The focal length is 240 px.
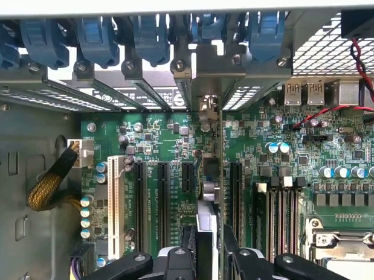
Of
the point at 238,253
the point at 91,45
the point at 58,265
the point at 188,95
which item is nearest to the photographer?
the point at 91,45

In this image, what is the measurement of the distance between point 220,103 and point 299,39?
6.7 cm

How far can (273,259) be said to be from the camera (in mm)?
198

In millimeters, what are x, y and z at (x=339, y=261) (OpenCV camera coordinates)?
(126, 101, 193)

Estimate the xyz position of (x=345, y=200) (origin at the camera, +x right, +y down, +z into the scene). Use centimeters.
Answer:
(13.1, 5.0, 19.3)

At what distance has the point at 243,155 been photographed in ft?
0.671

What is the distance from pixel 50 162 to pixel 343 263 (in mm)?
249

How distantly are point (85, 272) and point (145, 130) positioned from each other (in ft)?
0.412

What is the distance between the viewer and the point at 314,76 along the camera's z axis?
168mm

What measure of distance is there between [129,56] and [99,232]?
6.71 inches

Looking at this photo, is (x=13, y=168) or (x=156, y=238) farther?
(x=156, y=238)

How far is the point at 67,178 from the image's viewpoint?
0.650 feet

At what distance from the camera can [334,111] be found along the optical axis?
199mm

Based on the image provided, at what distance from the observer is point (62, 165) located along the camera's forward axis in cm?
15.3

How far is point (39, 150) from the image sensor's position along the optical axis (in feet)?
0.556

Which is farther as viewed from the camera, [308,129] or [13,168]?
[308,129]

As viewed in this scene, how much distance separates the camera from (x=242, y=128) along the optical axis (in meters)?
0.205

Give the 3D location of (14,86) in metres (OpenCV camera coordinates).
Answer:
(-0.076, -0.024, 0.105)

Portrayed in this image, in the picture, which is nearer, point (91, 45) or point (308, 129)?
point (91, 45)

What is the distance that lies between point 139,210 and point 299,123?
149mm

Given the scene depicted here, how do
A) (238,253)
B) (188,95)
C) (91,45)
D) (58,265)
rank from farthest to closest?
(58,265) > (188,95) > (238,253) > (91,45)

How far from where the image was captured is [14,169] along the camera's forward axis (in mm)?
146

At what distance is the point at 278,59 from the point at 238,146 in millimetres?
118
